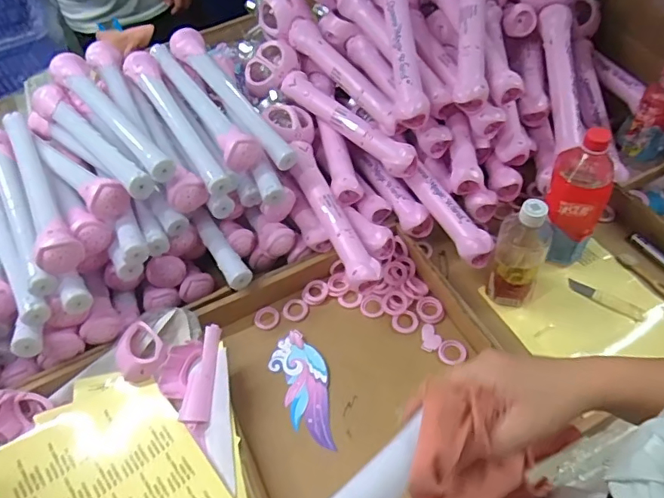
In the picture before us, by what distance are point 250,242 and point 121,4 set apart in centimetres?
80.1

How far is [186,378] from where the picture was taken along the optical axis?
2.192 feet

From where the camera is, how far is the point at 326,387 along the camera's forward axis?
2.260 feet

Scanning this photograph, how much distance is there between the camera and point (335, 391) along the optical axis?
0.69 m

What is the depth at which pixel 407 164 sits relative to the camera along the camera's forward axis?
2.386 feet

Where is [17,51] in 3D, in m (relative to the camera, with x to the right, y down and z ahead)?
(-0.692, -0.434, 1.112)

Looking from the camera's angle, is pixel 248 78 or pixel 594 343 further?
pixel 248 78

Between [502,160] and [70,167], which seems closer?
[70,167]

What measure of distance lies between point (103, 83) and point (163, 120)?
13.6 centimetres

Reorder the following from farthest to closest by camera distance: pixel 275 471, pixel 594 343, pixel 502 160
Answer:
1. pixel 502 160
2. pixel 594 343
3. pixel 275 471

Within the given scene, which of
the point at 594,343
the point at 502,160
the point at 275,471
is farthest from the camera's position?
the point at 502,160

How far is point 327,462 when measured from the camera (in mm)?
629

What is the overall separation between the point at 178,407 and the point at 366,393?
24.6cm

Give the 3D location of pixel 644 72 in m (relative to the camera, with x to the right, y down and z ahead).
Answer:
(0.547, -0.309, 0.885)

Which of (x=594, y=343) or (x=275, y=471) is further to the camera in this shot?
(x=594, y=343)

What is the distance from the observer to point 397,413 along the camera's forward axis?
0.67 metres

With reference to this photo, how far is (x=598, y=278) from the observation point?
2.444 feet

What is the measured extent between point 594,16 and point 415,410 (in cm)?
79.1

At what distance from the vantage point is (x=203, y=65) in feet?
2.57

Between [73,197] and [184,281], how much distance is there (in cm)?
19.0

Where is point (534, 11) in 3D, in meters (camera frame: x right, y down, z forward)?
(0.314, -0.368, 0.783)

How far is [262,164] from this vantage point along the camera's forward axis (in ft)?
2.34

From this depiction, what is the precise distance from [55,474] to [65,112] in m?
0.50
